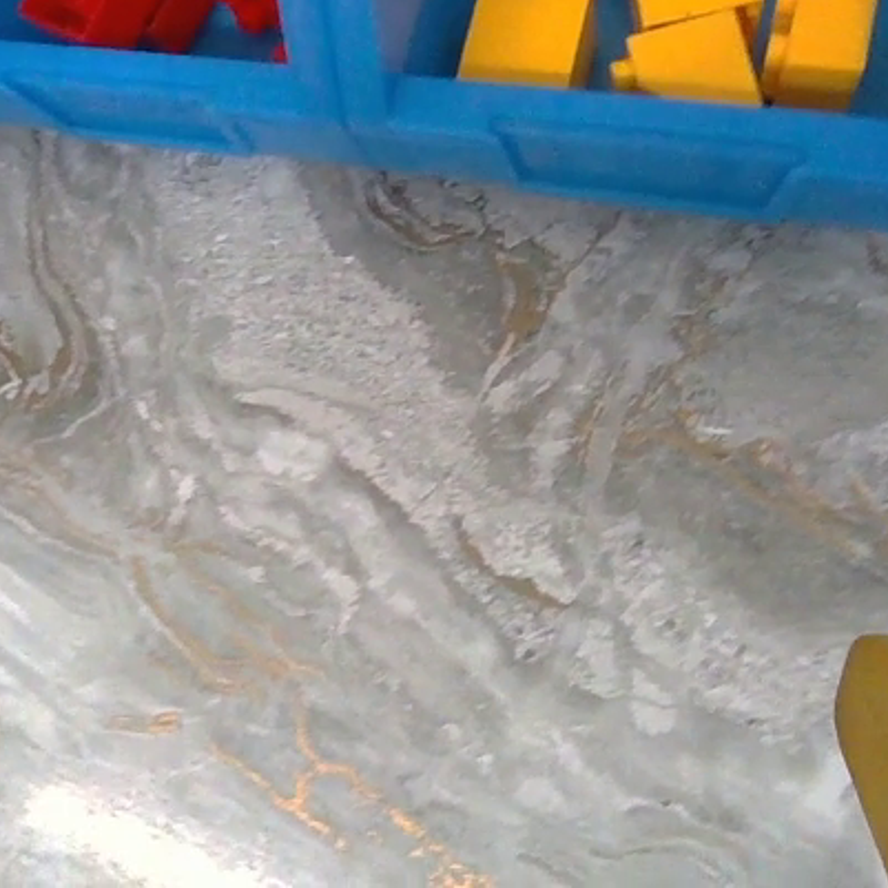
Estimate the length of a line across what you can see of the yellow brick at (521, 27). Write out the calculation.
True size ≈ 3.5 cm
Opposite edges: (471, 23), (595, 33)
Size in pixels = √((595 − 471)² + (33 − 23)²) = 124 px
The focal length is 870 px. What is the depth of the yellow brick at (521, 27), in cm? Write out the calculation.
Depth = focal length × true size ÷ size in pixels = 870 × 3.5 ÷ 124 = 24.6 cm
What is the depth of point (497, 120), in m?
0.216
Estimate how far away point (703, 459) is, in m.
0.239
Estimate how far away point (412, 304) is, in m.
0.270
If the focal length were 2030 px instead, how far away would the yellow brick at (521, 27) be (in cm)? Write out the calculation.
Depth = focal length × true size ÷ size in pixels = 2030 × 3.5 ÷ 124 = 57.3 cm
